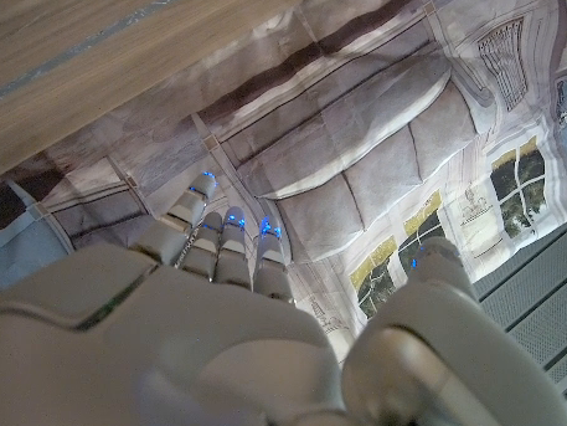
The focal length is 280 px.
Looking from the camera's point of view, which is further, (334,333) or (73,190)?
(334,333)

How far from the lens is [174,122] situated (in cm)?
50.7

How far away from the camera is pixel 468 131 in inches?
27.61

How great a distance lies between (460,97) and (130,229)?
2.554 feet

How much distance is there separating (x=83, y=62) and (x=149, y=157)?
0.243 metres

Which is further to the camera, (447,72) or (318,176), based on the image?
(447,72)

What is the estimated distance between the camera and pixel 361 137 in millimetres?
587

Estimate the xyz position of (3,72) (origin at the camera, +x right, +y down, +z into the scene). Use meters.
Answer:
(-0.243, -0.112, 0.225)

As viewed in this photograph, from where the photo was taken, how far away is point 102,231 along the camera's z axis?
524 mm

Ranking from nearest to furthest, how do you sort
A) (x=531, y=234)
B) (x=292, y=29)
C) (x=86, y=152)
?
(x=86, y=152) < (x=292, y=29) < (x=531, y=234)

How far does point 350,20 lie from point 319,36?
76 mm

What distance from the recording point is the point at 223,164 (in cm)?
53.7

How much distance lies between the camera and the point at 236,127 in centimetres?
52.1

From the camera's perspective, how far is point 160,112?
0.506 metres

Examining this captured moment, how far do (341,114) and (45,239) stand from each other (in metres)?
0.621

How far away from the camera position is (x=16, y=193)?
0.479 metres

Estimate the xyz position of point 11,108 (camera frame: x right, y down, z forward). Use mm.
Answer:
(-298, -106, 284)

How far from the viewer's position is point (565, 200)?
2.859 feet

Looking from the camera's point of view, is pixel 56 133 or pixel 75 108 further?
pixel 56 133

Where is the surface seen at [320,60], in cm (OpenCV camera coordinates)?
(7.3, -28.2, 56.5)

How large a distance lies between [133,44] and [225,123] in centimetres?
21.3

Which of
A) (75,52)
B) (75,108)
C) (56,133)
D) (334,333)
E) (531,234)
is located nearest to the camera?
(75,52)

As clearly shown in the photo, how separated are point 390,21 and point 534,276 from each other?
1567 millimetres
